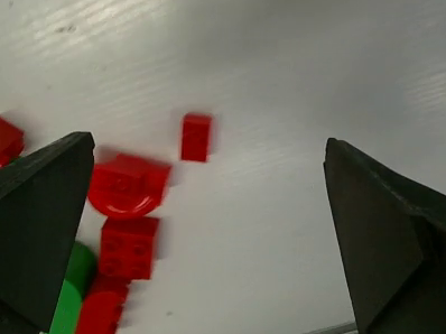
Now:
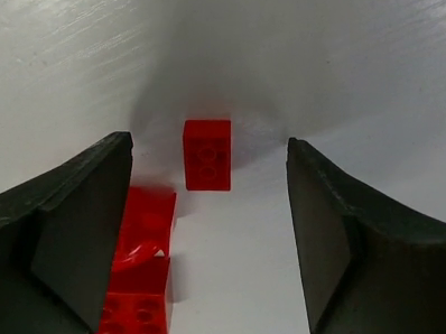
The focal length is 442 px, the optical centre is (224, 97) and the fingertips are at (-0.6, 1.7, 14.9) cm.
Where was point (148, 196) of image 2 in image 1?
[151, 164]
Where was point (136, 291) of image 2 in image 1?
[135, 233]
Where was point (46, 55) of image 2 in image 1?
[108, 63]
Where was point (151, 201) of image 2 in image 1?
[154, 167]
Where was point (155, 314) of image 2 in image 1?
[146, 251]
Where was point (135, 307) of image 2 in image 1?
[133, 244]
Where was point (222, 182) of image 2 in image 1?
[202, 156]
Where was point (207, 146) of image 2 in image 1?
[195, 132]
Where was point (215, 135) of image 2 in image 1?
[201, 125]
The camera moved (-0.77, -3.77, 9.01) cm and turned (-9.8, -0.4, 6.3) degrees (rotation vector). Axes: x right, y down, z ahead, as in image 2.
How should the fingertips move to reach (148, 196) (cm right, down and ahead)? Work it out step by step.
Same point in image 1: (151, 164)
Lens distortion: small
Corrected for the turn = (151, 164) rotated by (9.8, 0.4, -6.3) degrees = (159, 95)
Disparity in y = 95 - 196 = -101 px
Pixels from centre = 95 - 97 = -2 px
Depth = (focal length × move down - pixels from centre × move ahead) / disparity = (442 × (-3.77) - (-2) × 9.01) / (-101) = (-1666.34 - (-18.02)) / (-101) = -1648.32 / (-101) = 16.3 cm
Right of the camera = (x - centre x) × depth / focal length = (148 - 224) × 16.3 / 442 = -2.8 cm
Down from the camera = (y - centre y) × depth / focal length = (196 - 97) × 16.3 / 442 = 3.7 cm
From the fingertips = (right, down, depth) - fingertips = (-2.8, 3.7, 16.3) - (-0.6, 1.7, 14.9) = (-2.2, 2.0, 1.4) cm
Would the fingertips close on that exact spot? no
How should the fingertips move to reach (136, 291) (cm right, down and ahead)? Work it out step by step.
Same point in image 1: (135, 233)
Lens distortion: small
Corrected for the turn = (135, 233) rotated by (9.8, 0.4, -6.3) degrees = (152, 162)
Disparity in y = 162 - 291 = -129 px
Pixels from centre = 162 - 97 = 65 px
Depth = (focal length × move down - pixels from centre × move ahead) / disparity = (442 × (-3.77) - 65 × 9.01) / (-129) = (-1666.34 - 585.65) / (-129) = -2251.99 / (-129) = 17.5 cm
Right of the camera = (x - centre x) × depth / focal length = (136 - 224) × 17.5 / 442 = -3.5 cm
Down from the camera = (y - centre y) × depth / focal length = (291 - 97) × 17.5 / 442 = 7.7 cm
From the fingertips = (right, down, depth) - fingertips = (-3.5, 7.7, 17.5) - (-0.6, 1.7, 14.9) = (-2.9, 6.0, 2.6) cm
Would the fingertips close on that exact spot? no
